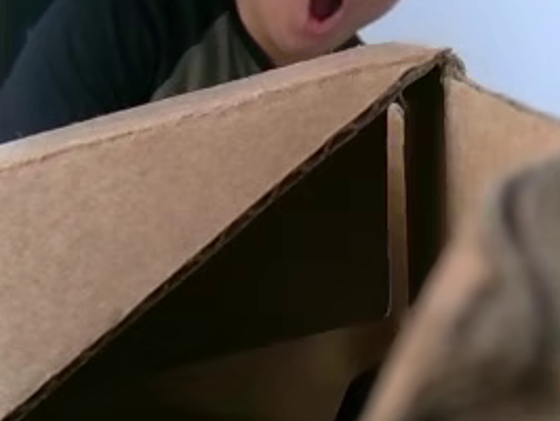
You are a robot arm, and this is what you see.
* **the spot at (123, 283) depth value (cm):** 6
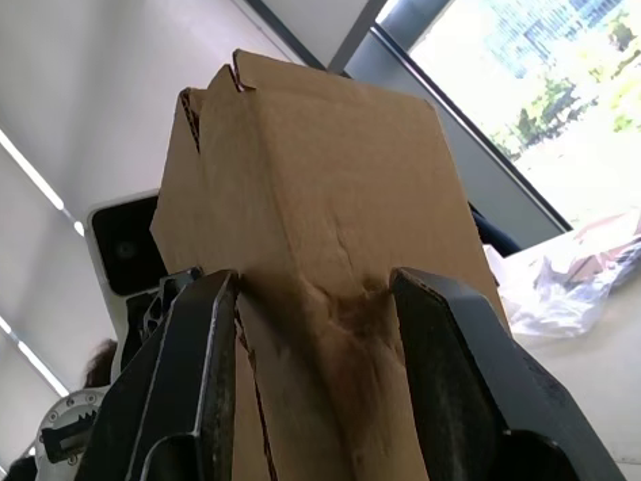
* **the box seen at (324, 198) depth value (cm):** 10
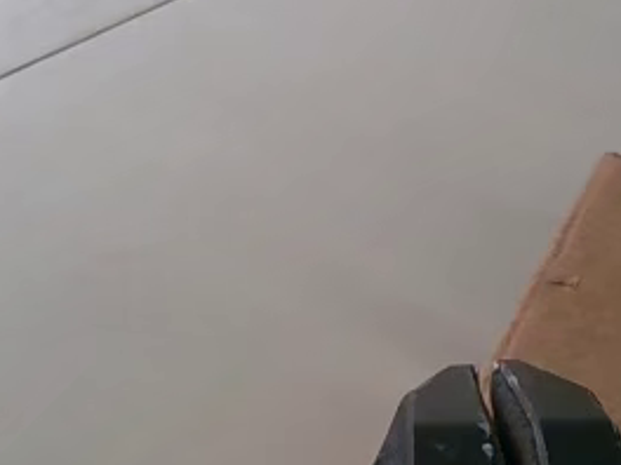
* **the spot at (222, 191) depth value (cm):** 22
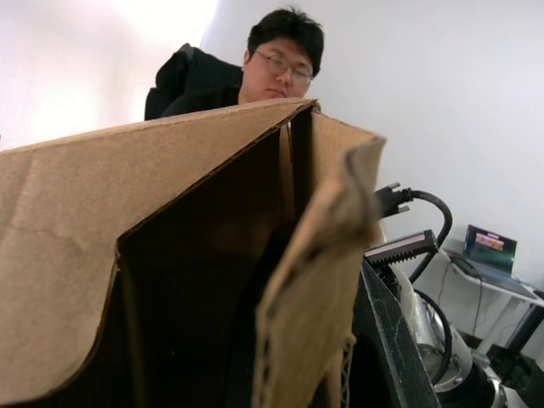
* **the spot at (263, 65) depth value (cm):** 84
